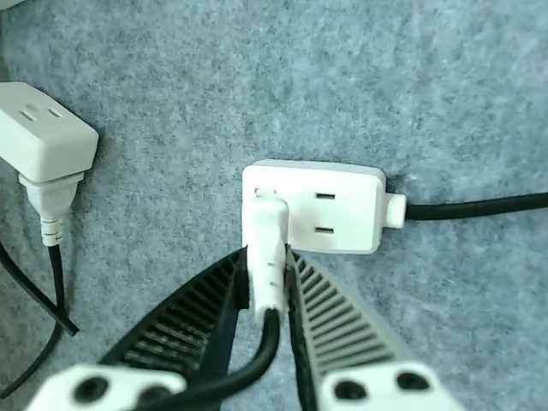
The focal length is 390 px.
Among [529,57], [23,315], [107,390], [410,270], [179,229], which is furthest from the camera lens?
[23,315]

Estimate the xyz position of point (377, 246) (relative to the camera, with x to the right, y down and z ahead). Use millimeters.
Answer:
(35, 14, 132)

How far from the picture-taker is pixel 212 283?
114 mm

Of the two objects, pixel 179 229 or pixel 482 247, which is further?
pixel 179 229

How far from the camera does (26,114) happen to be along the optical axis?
0.500ft

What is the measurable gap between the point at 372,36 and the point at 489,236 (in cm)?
8.1

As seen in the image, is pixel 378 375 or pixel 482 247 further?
pixel 482 247

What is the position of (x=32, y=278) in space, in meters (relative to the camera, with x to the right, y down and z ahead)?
(-0.131, 0.039, 0.210)

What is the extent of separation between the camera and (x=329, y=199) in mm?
130

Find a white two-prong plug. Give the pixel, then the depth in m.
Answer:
(266,235), 0.125 m

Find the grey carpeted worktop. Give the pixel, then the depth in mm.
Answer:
[428, 86], 129 mm

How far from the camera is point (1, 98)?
0.503ft

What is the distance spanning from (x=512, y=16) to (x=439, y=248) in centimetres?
7.9

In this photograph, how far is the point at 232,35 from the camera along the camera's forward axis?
0.143 m

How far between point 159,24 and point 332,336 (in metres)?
0.130

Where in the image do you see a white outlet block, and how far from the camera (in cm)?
(347,210), 13.0 cm

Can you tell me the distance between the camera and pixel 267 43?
14.0cm

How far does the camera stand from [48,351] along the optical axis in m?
0.221

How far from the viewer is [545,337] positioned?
141 millimetres

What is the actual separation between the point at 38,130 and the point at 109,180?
36mm
